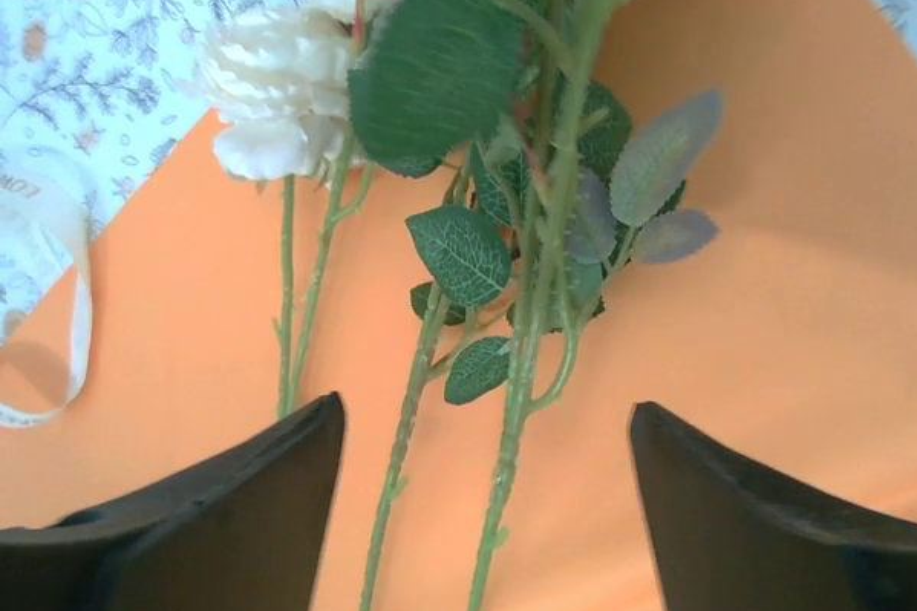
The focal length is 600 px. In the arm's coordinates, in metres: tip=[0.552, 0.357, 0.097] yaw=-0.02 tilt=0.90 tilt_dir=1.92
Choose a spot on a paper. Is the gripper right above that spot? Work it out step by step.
Paper: at (796, 276)
Where the gripper would land: (572, 379)
Error right in the image ≈ 0.071 m
Error up in the image ≈ 0.035 m
Image right, in the arm's axes = (cos(yaw), sin(yaw)) = (cos(-0.02), sin(-0.02)) = (1.000, -0.020)
Image up, in the arm's axes = (-sin(yaw), cos(yaw)) = (0.020, 1.000)
Move = error right × image right + error up × image up = 0.071 × (1.000, -0.020) + 0.035 × (0.020, 1.000) = (0.072, 0.034) m
Goal = tip + move = (0.552, 0.357) + (0.072, 0.034) = (0.624, 0.391) m
Distance to move = √(0.072² + 0.034²) = 0.080 m
Lined up (within 0.02 m)? 0.080 ≥ 0.02, so no
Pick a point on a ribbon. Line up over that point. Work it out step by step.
Ribbon: at (81, 323)
Where the gripper would land: (572, 379)
Error right in the image ≈ -0.280 m
Error up in the image ≈ 0.015 m
Image right, in the arm's axes = (cos(yaw), sin(yaw)) = (cos(-0.02), sin(-0.02)) = (1.000, -0.020)
Image up, in the arm's axes = (-sin(yaw), cos(yaw)) = (0.020, 1.000)
Move = error right × image right + error up × image up = -0.280 × (1.000, -0.020) + 0.015 × (0.020, 1.000) = (-0.280, 0.021) m
Goal = tip + move = (0.552, 0.357) + (-0.280, 0.021) = (0.272, 0.378) m
Distance to move = √((-0.280)² + 0.021²) = 0.281 m
Lined up to begin with (within 0.02 m)? 0.281 ≥ 0.02, so no
